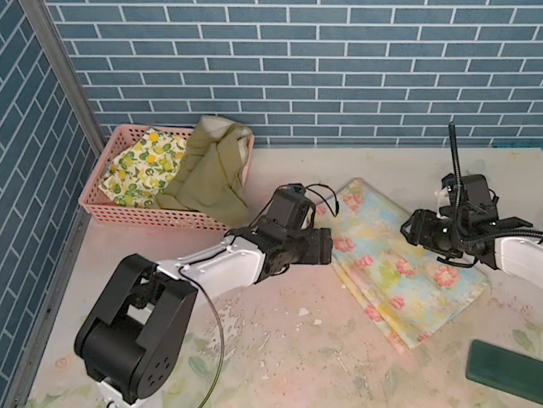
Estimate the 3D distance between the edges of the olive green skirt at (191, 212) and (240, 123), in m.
0.243
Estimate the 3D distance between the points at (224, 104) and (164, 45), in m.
0.198
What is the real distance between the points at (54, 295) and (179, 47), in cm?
59.7
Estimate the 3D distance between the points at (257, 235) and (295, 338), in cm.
28.8
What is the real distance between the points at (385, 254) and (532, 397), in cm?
37.2
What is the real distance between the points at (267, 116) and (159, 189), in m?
0.320
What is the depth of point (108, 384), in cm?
52.5
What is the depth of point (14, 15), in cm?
92.7
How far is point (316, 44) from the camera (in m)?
1.049
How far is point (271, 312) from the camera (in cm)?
95.1
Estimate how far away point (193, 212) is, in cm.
101.6
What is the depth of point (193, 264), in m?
0.573
